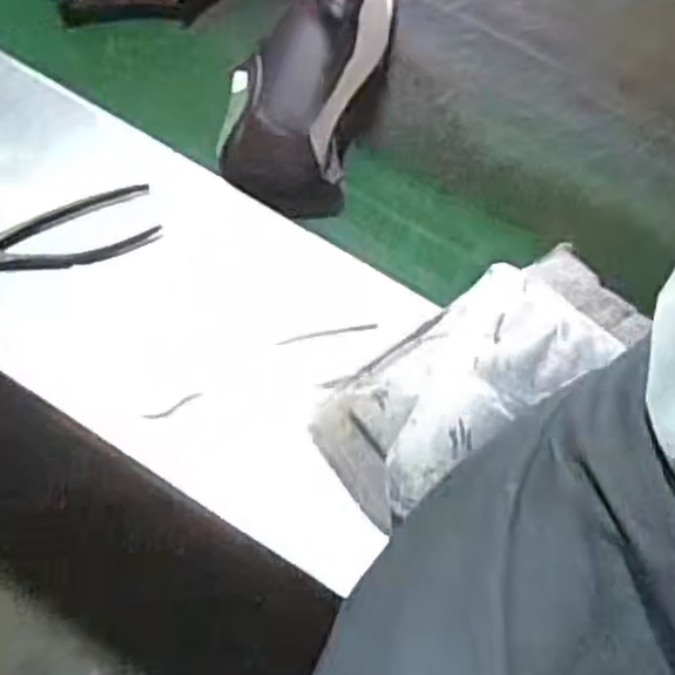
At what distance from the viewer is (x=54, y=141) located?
0.72m

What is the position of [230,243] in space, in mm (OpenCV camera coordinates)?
(-84, -78, 706)

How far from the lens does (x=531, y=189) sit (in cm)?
76.6

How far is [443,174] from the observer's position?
0.77 metres

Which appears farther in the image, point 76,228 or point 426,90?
point 426,90

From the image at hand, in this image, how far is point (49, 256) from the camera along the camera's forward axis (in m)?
0.69

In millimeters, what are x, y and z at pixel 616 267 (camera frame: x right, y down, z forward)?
(241, -62, 730)

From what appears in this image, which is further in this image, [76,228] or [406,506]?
[76,228]

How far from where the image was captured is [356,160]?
30.04 inches

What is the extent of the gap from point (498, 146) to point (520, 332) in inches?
10.03

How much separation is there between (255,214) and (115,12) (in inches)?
10.43

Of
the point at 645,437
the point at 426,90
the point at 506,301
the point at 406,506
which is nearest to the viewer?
the point at 645,437

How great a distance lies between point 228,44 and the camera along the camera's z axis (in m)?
0.94

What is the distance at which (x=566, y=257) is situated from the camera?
2.287ft

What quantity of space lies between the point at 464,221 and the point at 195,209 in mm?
228

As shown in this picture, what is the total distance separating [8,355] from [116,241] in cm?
11.7

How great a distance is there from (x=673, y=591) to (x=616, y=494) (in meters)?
0.05

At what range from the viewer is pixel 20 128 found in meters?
0.73

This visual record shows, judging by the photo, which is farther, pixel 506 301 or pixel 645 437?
pixel 506 301

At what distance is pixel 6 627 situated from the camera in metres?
1.44

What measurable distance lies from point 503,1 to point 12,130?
18.85 inches

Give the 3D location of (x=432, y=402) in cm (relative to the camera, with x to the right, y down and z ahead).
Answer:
(6.5, 4.2, 58.1)

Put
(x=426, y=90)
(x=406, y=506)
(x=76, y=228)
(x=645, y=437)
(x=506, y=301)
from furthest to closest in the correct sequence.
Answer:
1. (x=426, y=90)
2. (x=76, y=228)
3. (x=506, y=301)
4. (x=406, y=506)
5. (x=645, y=437)
